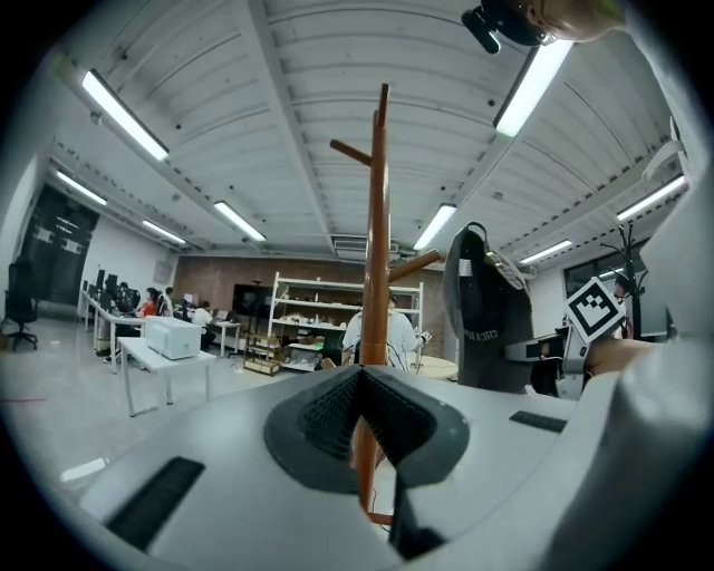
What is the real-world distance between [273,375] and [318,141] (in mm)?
3445

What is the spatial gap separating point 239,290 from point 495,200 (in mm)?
5042

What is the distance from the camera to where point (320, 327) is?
297.8 centimetres

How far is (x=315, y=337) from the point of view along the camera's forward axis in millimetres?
3276

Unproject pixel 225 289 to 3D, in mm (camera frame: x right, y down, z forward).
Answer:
(-3410, 157, 3688)

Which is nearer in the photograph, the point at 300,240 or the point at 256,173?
the point at 256,173

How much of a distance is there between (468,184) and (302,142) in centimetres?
183.3

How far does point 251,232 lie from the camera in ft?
8.123

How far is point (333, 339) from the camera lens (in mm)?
2767

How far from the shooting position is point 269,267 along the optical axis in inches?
150.70

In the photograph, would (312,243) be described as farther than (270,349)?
Yes

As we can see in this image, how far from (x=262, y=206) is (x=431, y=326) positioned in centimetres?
396.6

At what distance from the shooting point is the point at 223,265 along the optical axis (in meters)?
3.841

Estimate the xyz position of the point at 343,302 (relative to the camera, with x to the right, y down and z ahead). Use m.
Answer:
(-0.326, 0.411, 3.514)

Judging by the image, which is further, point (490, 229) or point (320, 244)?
point (320, 244)

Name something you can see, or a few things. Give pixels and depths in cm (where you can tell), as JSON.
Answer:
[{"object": "white table", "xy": [157, 360]}, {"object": "stand", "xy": [378, 244], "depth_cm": 21.2}]

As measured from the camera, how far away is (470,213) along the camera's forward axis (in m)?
2.194

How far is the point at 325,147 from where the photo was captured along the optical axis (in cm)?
142.7
